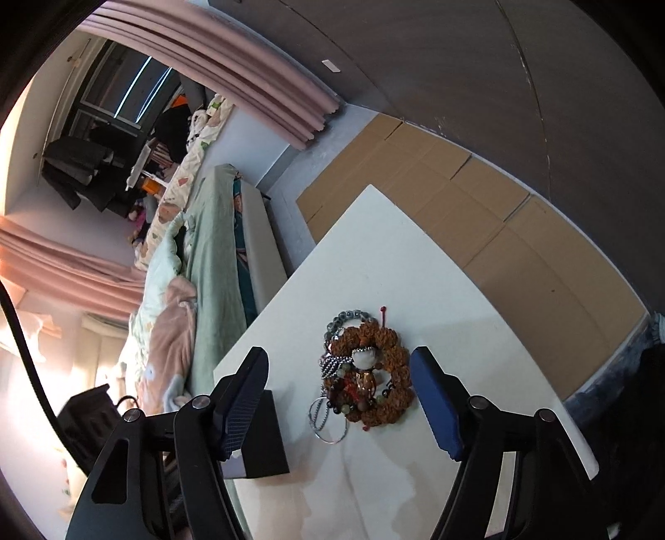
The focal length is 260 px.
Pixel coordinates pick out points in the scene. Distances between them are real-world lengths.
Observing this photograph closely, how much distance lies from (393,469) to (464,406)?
0.495 feet

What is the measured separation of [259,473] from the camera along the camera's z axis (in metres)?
0.215

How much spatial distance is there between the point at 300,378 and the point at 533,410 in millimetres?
239

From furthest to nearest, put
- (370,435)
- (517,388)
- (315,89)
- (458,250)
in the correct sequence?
(315,89) → (458,250) → (370,435) → (517,388)

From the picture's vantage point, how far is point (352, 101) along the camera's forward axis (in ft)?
4.097

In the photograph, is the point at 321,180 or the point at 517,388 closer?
the point at 517,388

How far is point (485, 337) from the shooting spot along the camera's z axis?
0.158 meters

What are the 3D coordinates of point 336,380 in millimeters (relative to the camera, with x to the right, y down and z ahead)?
(0, 84, 217)

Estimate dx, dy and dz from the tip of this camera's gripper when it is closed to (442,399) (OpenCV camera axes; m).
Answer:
(0.036, 0.003, -0.052)

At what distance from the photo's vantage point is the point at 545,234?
468mm

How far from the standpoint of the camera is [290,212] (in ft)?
4.445

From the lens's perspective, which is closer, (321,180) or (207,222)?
(207,222)

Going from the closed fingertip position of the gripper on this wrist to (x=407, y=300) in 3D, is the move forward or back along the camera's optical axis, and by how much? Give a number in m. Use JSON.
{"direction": "forward", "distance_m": 0.087}

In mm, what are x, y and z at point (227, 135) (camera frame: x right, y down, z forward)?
(-680, -944, 1304)

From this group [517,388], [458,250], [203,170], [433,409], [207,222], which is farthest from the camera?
[203,170]

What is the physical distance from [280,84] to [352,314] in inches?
58.03

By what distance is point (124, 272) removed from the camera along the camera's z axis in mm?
1558

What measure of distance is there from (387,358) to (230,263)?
0.699 m

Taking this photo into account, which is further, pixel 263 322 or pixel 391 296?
pixel 263 322

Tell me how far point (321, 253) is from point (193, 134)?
1.695 metres

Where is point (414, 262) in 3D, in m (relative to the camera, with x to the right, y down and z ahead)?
(0.070, -0.021, 0.221)

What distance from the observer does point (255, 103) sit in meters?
1.110

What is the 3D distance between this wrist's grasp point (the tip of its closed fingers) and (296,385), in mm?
178

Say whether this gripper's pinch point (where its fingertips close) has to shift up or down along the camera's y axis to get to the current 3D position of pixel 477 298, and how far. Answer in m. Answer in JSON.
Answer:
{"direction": "up", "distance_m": 0.027}

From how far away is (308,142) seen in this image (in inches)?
59.32

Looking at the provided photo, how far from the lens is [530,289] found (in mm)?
473

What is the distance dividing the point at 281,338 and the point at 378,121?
1.195m
